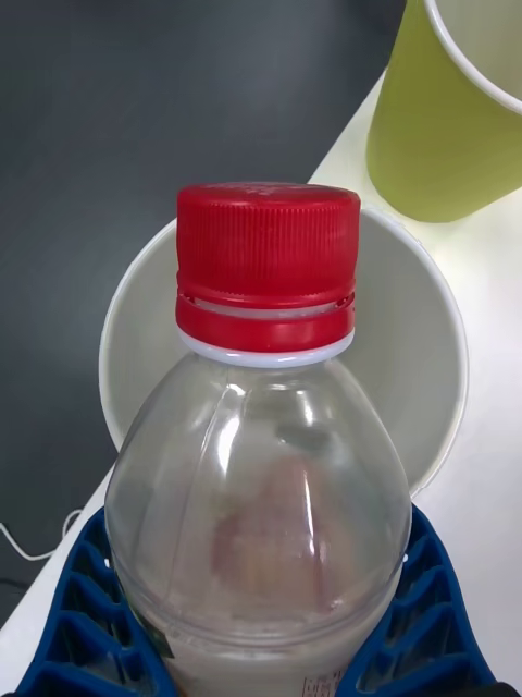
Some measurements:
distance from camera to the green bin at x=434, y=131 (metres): 0.320
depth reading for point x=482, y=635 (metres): 0.451
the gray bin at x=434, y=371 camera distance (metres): 0.263
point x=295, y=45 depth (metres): 1.290
